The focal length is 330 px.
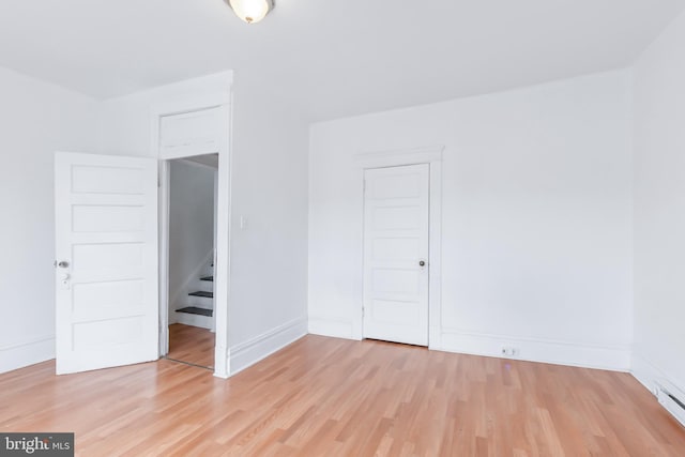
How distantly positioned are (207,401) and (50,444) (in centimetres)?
88

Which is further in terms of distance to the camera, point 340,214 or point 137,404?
point 340,214

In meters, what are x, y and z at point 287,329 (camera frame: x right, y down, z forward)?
(-0.63, 1.16, 3.76)

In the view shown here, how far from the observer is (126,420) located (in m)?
2.18

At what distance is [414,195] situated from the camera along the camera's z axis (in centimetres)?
373

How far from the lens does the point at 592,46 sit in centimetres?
256

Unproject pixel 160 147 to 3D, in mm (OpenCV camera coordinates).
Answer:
(-1839, -820, 3297)

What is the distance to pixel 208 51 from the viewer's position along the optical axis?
2.61 metres

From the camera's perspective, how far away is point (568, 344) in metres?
3.11

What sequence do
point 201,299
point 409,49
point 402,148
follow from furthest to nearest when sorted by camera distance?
1. point 201,299
2. point 402,148
3. point 409,49

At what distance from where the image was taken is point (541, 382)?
109 inches

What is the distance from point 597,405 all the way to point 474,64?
9.29ft

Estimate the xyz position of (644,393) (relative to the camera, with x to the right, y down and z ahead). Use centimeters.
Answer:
(238, 130, 258)

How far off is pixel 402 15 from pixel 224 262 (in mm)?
2389

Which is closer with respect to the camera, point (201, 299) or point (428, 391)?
point (428, 391)

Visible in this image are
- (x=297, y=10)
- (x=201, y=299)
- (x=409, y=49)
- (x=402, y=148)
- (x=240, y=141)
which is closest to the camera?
(x=297, y=10)

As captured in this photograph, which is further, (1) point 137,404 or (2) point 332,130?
(2) point 332,130

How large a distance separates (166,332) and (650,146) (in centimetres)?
472

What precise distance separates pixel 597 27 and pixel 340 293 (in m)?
3.39

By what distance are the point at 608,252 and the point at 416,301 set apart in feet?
6.07

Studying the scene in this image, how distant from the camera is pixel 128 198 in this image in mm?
3125

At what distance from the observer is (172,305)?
465 centimetres

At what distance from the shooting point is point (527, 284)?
10.6 feet
